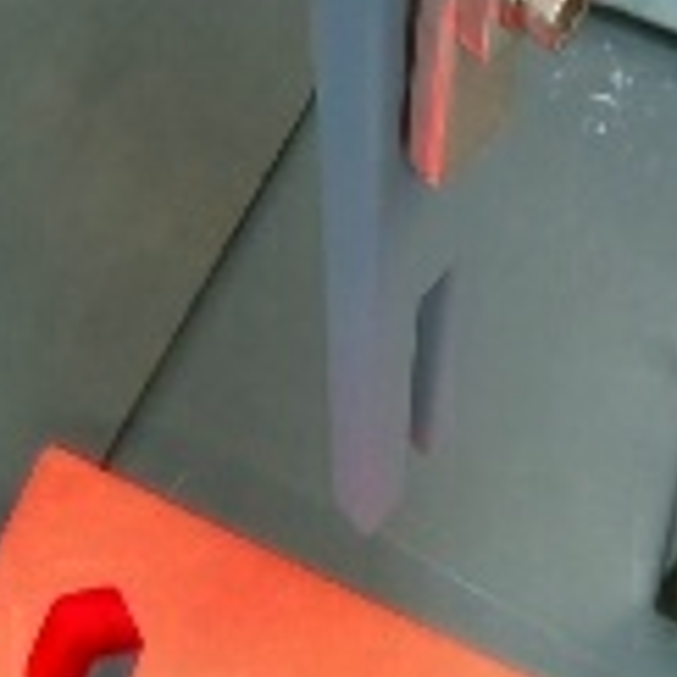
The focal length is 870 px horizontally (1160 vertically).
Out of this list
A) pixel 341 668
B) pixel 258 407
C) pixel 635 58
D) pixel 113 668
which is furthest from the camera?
pixel 635 58

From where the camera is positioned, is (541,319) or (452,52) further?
(541,319)

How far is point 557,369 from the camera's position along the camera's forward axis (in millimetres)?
372

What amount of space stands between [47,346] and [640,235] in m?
0.263

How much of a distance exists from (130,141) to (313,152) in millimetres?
98

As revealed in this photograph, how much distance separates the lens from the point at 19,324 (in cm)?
32.8

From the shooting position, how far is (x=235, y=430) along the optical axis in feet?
1.187

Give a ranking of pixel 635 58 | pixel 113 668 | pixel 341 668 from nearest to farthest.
pixel 341 668, pixel 113 668, pixel 635 58

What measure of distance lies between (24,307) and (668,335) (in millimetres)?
267

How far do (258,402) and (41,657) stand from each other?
0.118 meters

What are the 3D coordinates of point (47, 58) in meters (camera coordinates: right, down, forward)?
(-0.114, -0.083, 0.336)

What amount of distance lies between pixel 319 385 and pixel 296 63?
0.423 feet

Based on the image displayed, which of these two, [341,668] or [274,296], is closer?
[341,668]

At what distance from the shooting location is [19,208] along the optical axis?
0.328 m

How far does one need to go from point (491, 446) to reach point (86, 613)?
0.163 meters

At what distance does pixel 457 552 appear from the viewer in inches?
13.37

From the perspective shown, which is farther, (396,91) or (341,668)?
(341,668)

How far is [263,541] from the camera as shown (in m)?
0.343

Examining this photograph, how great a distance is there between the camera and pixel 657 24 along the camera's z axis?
0.447 metres

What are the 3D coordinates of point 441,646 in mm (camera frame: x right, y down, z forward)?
(32, 71, 274)

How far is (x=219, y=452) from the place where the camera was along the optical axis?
358 mm

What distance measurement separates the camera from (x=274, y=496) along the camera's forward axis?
0.350 metres

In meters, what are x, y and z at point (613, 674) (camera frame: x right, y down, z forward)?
(0.100, 0.091, 0.320)
